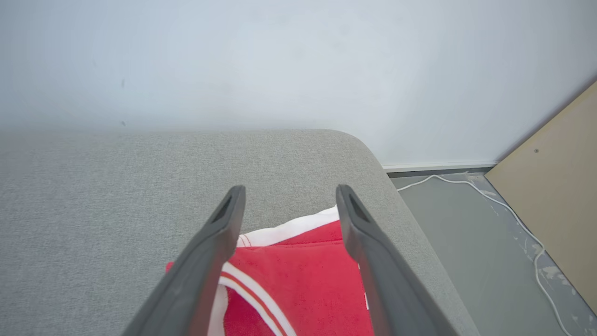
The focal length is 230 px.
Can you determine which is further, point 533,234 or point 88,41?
point 533,234

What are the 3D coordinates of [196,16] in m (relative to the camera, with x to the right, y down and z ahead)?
(-0.154, -0.228, 0.338)

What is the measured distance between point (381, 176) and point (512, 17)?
453 mm

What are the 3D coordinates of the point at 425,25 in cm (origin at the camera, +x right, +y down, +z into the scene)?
(24.2, -27.1, 42.7)

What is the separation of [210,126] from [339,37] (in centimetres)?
31.6

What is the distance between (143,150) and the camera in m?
0.298

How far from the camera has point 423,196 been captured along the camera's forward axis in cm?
77.7

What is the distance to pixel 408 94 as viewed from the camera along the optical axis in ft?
1.814

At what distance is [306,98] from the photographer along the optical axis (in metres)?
0.498

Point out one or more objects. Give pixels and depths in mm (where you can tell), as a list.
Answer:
- white cable [489, 196]
- tan board [555, 186]: 723 mm
- garment [303, 289]: 188 mm

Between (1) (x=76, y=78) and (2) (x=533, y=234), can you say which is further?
(2) (x=533, y=234)

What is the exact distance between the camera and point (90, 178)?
0.253 m

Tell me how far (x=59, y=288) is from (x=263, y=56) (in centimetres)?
40.1

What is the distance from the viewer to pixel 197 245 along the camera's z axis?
0.073 m

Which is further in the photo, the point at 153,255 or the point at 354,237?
the point at 153,255

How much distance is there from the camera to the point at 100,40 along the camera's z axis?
330 millimetres

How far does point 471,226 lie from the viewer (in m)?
0.729

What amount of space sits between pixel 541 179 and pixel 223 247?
1101 mm
